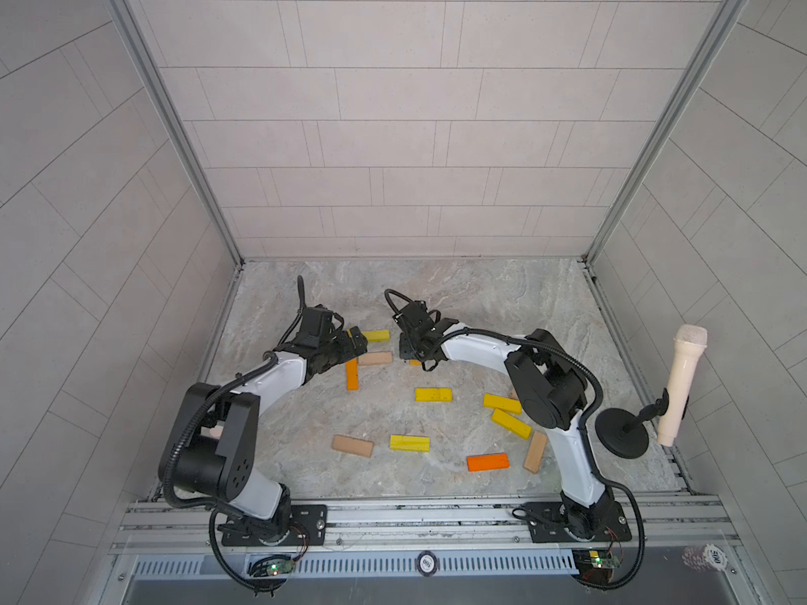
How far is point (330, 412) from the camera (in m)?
0.90
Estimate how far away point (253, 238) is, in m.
1.19
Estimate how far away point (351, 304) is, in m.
1.11
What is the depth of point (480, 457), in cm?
83.3
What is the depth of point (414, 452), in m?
0.83
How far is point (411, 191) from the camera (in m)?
1.07
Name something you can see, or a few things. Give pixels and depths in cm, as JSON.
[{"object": "tan block", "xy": [349, 444], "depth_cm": 84.5}, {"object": "aluminium rail frame", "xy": [501, 525], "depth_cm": 76.0}, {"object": "yellow block", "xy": [419, 443], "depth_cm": 84.8}, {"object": "orange block", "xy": [474, 462], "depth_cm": 82.5}, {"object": "tan block", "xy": [535, 450], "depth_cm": 83.6}]
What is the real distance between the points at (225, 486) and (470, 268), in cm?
94.8
